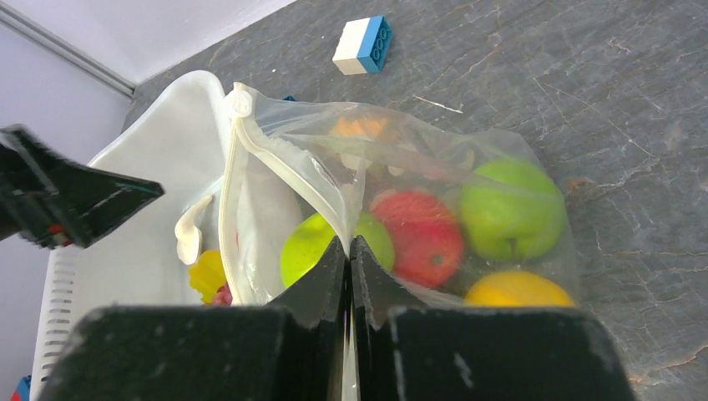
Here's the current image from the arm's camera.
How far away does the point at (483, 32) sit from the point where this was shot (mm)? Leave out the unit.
407

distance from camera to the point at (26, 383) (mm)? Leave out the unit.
575

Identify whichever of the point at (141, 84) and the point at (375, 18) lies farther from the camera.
point at (141, 84)

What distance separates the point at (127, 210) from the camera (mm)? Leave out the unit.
318

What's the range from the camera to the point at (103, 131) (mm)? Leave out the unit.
855

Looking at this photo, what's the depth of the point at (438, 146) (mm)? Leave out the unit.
367

